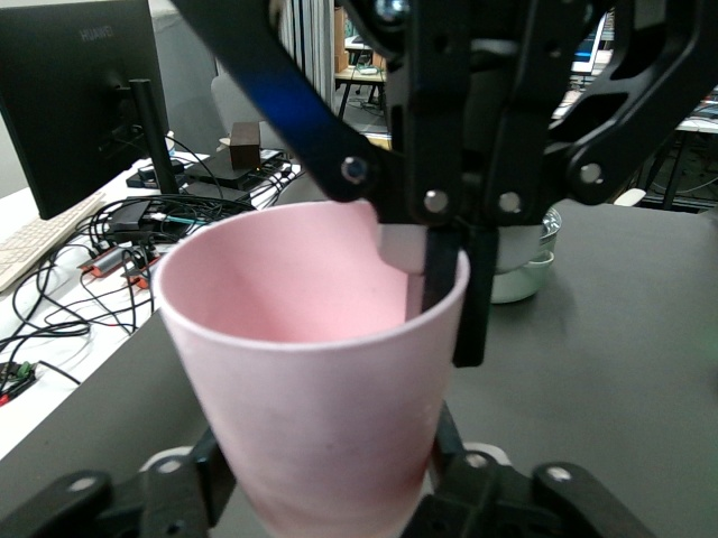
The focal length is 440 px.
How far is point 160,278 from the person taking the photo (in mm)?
100

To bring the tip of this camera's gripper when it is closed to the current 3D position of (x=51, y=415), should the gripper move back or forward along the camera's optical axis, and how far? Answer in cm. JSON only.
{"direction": "forward", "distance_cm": 43.2}

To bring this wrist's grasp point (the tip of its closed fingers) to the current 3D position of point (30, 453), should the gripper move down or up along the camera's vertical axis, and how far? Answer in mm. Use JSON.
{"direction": "down", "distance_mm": 167}

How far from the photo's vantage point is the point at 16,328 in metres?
0.74

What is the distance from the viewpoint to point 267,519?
0.12 m

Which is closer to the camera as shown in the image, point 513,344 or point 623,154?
point 623,154

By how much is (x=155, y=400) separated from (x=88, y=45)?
0.66 meters

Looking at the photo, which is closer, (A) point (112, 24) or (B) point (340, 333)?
(B) point (340, 333)

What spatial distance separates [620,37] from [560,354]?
2.229 feet

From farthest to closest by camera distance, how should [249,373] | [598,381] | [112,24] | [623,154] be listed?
[112,24] → [598,381] → [623,154] → [249,373]

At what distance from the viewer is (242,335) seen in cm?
13.8

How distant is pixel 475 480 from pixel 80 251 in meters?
1.06

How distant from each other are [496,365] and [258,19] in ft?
2.21

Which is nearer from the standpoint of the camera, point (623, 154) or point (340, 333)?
point (623, 154)

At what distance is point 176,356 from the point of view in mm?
689

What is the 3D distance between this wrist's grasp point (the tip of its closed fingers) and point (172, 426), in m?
0.51

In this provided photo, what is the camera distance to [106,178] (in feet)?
2.93

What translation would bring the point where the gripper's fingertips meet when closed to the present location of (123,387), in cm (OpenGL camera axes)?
(-34.3, -10.6, -47.4)

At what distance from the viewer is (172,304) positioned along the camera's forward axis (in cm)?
9.9

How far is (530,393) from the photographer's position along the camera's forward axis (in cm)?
64.3

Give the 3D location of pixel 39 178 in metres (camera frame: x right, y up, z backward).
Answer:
(-0.548, 0.162, -0.732)

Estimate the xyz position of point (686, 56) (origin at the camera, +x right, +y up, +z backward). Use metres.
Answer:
(0.076, 0.051, -0.101)

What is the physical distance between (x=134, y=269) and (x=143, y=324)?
167 mm

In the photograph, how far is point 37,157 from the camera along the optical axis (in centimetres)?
72.0

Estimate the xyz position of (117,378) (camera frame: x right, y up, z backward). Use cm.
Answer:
(-37.1, -15.8, -65.3)

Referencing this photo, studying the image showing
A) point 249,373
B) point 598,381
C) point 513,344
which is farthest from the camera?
point 513,344

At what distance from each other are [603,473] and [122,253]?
923 mm
